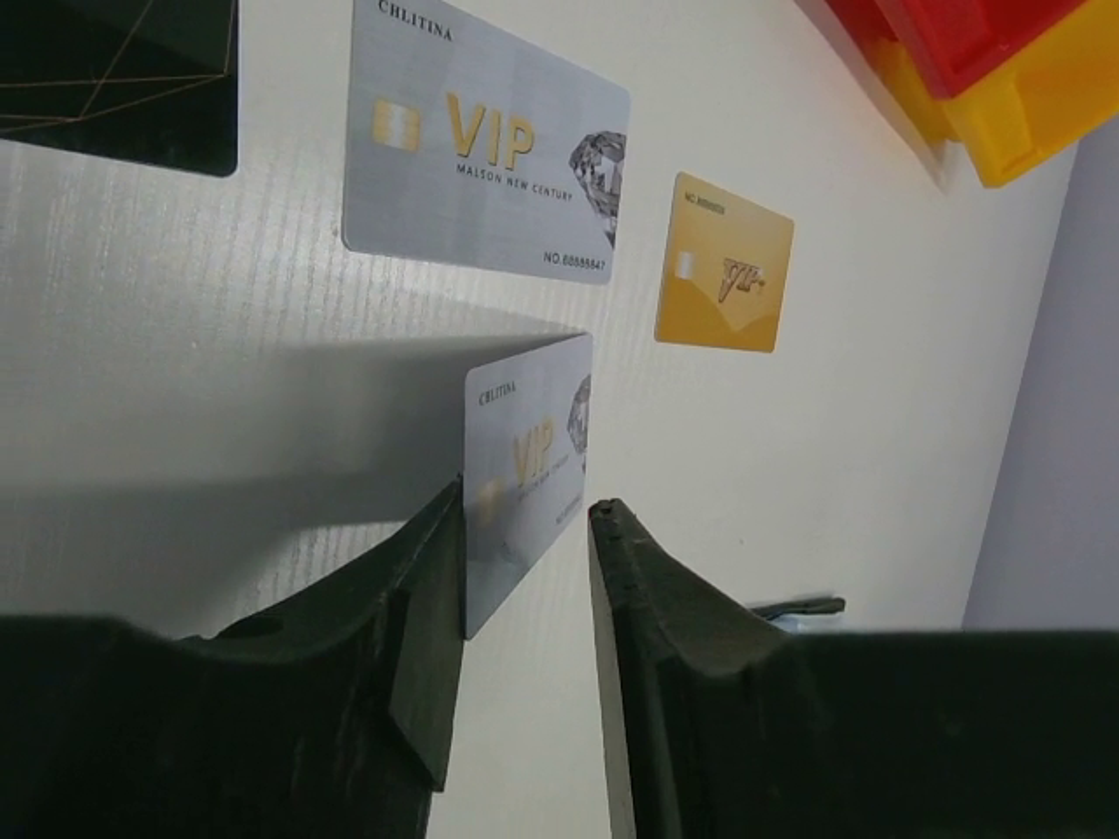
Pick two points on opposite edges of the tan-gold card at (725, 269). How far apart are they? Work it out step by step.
True size ≈ 5.3 cm
Edges: (714, 347), (736, 196)
Size in pixels = √((736 - 714)² + (347 - 196)²) = 153 px
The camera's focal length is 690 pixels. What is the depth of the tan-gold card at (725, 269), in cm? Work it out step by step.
Distance = focal length · true size / size in pixels = 690 · 5.3 / 153 = 23.9 cm
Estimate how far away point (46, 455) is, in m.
0.11
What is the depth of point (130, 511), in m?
0.12
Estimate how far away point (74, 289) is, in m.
0.11
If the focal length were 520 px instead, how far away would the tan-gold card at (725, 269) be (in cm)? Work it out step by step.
Distance = focal length · true size / size in pixels = 520 · 5.3 / 153 = 18.0 cm
